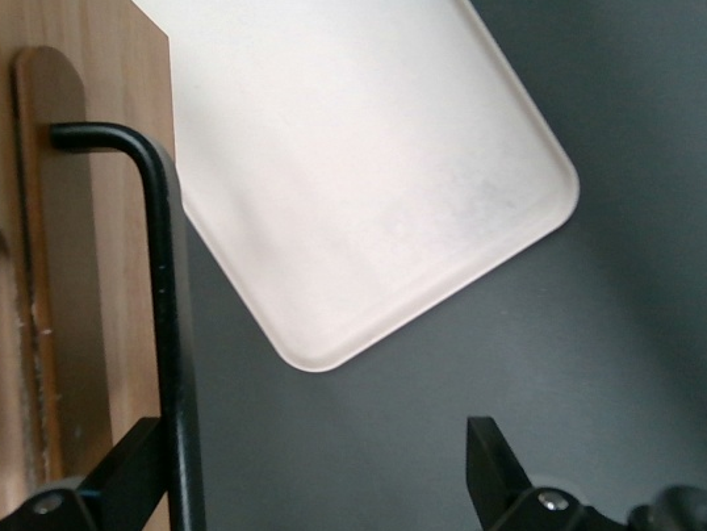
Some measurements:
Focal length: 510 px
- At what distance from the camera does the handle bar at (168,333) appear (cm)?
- 13.6 centimetres
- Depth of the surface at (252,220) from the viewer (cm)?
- 41.1 centimetres
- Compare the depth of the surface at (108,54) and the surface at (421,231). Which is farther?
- the surface at (421,231)
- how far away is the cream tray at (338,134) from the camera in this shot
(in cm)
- 40.3 centimetres
